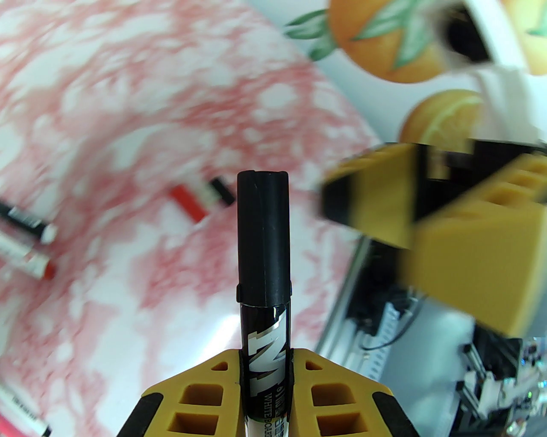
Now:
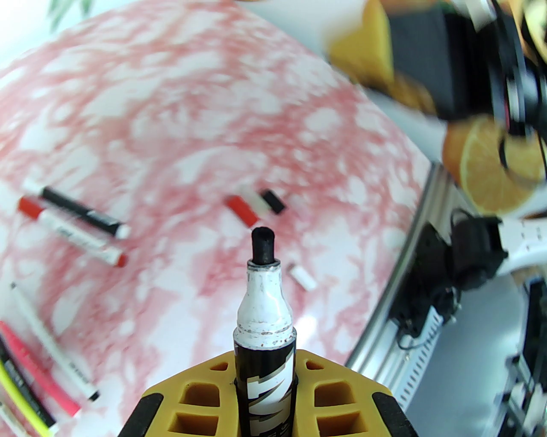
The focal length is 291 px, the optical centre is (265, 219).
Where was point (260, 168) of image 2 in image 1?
[207, 150]
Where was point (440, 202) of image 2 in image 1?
hidden
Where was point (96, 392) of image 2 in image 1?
[48, 428]
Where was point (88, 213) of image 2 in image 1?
[9, 212]
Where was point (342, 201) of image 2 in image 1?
[298, 189]
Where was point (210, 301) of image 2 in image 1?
[154, 314]
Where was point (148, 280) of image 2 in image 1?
[81, 293]
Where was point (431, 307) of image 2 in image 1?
[387, 303]
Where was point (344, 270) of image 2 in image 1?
[300, 268]
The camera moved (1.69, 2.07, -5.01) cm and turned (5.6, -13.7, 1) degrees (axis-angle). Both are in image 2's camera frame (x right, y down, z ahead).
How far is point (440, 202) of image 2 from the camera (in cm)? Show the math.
Match in image 1: hidden, so can't triangulate
Estimated depth ≈ 49.4 cm
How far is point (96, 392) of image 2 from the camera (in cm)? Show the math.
Match in image 1: (48, 428)
Lens distortion: too large to triangulate
Estimated depth ≈ 18.6 cm
